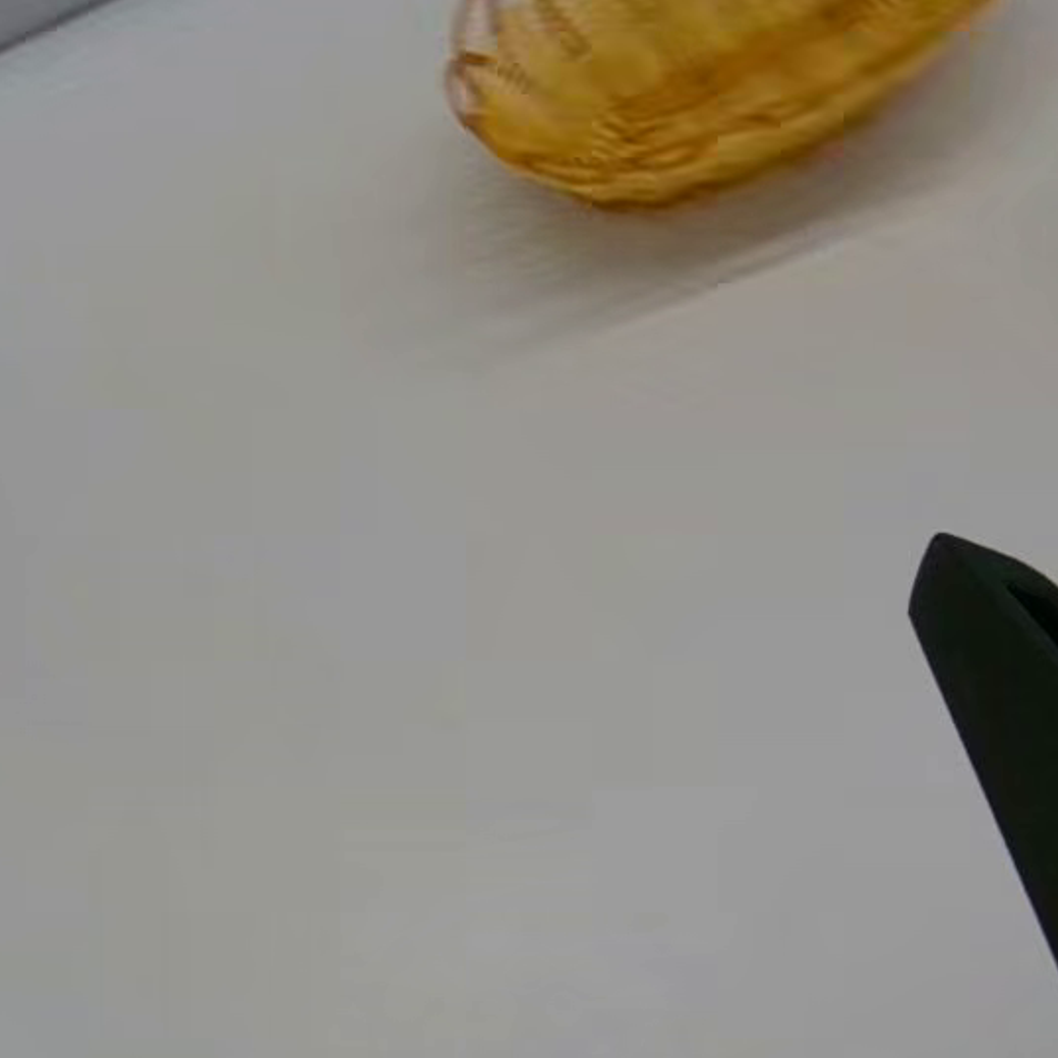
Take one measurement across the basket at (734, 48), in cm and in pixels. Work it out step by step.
Actual span ≈ 14.1 cm
Edges: (449, 57), (933, 57)
Span in pixels = 933 − 449 = 484 px
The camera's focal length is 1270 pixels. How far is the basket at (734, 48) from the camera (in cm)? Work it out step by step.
Depth = focal length × actual span / span in pixels = 1270 × 14.1 / 484 = 37.0 cm
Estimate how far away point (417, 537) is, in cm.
39.1
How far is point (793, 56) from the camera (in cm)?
39.9
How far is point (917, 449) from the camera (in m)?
0.351
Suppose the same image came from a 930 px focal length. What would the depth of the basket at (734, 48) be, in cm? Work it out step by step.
Depth = focal length × actual span / span in pixels = 930 × 14.1 / 484 = 27.1 cm
